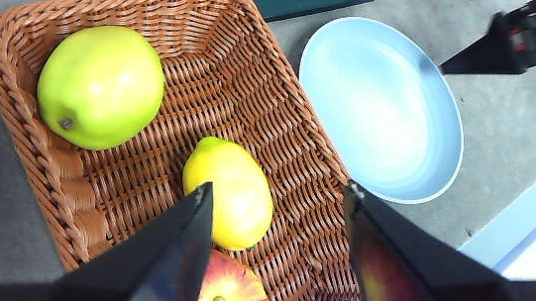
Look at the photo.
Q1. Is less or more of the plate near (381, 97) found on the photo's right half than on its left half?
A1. more

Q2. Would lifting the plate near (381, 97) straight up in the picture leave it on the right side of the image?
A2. yes

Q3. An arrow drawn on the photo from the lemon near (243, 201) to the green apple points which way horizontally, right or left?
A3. left

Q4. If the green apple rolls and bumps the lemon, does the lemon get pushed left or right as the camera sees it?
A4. right

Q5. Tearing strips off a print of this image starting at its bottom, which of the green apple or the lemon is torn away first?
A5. the lemon

